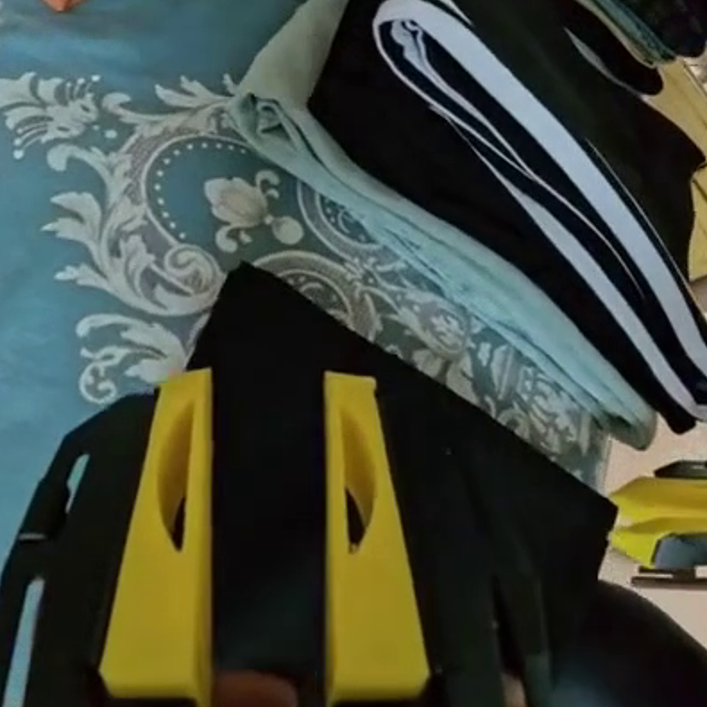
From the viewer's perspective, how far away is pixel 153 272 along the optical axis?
0.337 metres

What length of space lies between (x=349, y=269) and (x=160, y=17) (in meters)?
0.315

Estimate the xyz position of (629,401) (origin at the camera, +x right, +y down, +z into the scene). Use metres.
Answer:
(0.282, 0.043, 0.475)

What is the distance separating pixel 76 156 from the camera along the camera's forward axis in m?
0.329

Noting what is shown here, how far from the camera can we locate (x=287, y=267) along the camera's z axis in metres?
0.391

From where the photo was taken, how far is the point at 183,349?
0.331 meters

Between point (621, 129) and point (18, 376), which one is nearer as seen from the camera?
point (18, 376)

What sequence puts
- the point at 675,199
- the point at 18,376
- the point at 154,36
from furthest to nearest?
the point at 675,199 > the point at 154,36 > the point at 18,376

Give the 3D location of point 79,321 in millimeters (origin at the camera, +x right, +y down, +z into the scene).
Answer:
(-181, -25, 301)

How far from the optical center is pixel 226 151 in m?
0.395

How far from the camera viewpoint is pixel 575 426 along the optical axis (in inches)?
20.08

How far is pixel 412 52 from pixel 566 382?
34.9 cm

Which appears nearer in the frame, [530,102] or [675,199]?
[530,102]

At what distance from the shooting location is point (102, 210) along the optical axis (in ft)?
1.080

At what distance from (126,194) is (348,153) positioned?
17.1cm

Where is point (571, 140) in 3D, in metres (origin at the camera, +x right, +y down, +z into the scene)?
(0.148, -0.141, 0.308)

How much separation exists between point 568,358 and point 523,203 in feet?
0.542

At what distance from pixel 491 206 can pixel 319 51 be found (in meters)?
0.191

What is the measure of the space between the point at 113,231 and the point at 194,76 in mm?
184

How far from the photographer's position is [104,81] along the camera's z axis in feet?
1.181

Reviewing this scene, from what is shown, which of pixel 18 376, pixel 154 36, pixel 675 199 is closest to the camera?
pixel 18 376

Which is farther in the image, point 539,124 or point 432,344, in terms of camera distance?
point 432,344

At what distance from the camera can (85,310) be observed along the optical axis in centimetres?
30.5
